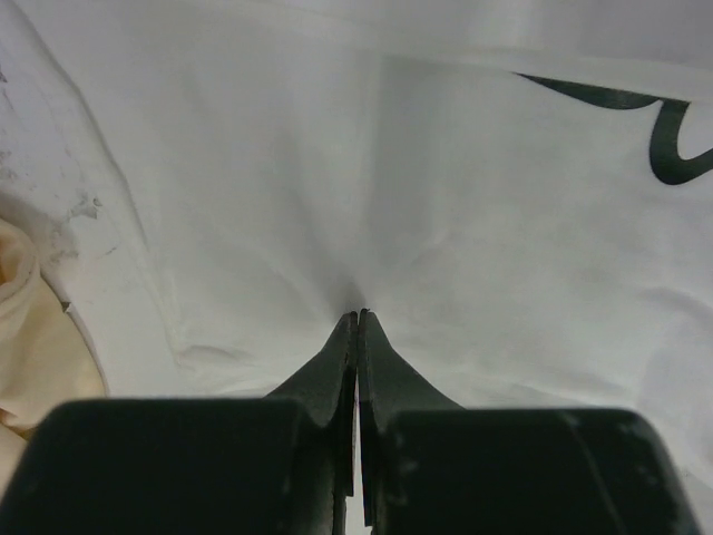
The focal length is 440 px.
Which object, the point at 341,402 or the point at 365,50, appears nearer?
the point at 341,402

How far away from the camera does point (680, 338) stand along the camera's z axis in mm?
146

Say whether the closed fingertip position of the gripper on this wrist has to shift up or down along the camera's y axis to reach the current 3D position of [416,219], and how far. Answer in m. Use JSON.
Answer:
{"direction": "up", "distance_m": 0.034}

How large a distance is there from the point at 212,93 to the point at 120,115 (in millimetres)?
30

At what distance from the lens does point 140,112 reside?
0.12 m

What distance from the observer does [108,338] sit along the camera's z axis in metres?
0.19

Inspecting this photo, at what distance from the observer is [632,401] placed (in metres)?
0.17

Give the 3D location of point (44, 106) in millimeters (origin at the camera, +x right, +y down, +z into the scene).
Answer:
(-94, -48, 127)

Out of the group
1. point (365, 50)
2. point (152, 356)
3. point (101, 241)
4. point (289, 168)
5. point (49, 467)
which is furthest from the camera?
point (152, 356)

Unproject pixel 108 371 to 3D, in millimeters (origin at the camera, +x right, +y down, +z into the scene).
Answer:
(-121, 49, 206)

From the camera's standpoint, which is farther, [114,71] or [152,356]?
[152,356]

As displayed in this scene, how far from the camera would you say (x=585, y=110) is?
0.360 ft

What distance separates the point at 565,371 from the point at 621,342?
0.87 inches

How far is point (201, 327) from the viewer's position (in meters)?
0.17

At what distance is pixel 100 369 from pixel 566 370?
20.5cm

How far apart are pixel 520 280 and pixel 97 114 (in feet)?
0.46

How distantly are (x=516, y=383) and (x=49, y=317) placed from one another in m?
0.19

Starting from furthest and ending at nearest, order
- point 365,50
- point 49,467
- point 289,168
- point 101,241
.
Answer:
point 101,241 > point 289,168 > point 365,50 > point 49,467

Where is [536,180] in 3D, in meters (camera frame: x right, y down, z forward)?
(0.049, -0.025, 0.122)

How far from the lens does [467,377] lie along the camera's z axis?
6.70 inches

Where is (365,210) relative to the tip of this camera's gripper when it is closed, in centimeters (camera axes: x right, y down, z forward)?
(0.3, -3.7, -1.4)

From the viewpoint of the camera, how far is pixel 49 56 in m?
0.12

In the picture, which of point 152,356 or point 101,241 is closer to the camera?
point 101,241

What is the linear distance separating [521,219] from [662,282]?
0.05 m

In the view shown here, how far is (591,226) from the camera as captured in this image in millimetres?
128

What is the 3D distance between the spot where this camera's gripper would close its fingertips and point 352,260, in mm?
22

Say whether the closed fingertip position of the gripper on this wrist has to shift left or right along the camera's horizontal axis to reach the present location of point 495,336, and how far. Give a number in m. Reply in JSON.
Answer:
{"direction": "right", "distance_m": 0.049}
